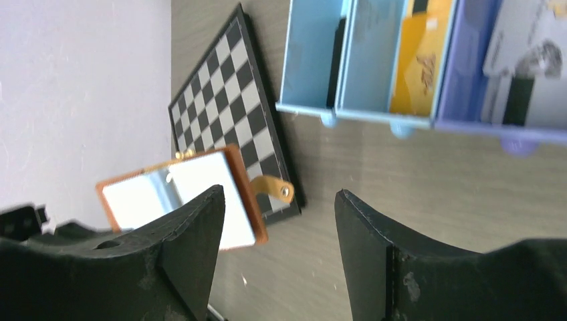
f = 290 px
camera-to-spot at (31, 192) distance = 591 mm.
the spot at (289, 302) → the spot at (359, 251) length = 339 mm.
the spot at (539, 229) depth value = 199 mm.
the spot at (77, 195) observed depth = 644 mm.
